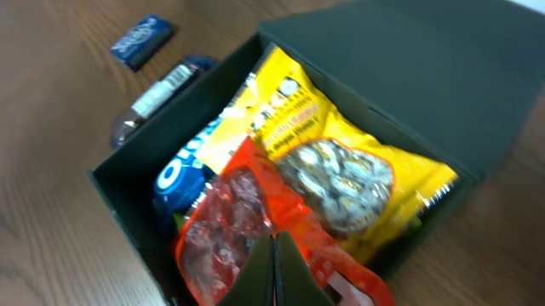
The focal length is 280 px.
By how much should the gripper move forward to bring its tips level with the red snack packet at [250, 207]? 0.061 m
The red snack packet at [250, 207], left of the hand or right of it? left
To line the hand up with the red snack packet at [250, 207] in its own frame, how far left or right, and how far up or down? 0.011 m left, 0.025 m down
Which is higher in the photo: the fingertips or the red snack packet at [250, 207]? the red snack packet at [250, 207]
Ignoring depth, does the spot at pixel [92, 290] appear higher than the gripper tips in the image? no
